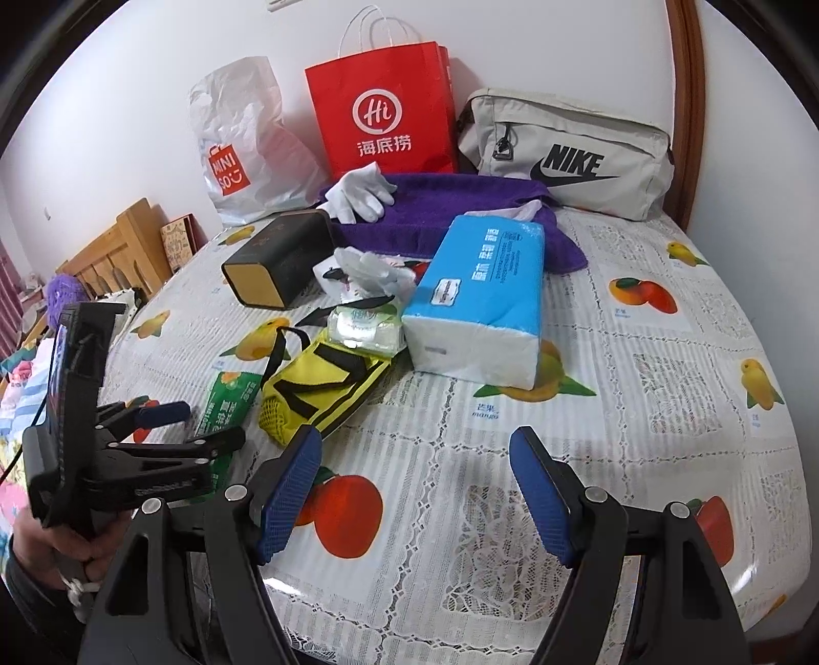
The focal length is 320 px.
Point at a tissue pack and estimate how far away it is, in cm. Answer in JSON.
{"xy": [470, 319], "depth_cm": 18.6}
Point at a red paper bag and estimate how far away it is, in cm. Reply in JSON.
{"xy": [385, 107], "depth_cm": 40.5}
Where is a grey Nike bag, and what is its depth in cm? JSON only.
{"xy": [598, 160], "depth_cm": 34.9}
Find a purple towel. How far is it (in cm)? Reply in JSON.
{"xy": [413, 227], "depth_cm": 32.7}
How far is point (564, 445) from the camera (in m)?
0.177
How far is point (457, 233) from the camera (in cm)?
26.2
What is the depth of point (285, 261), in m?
0.295
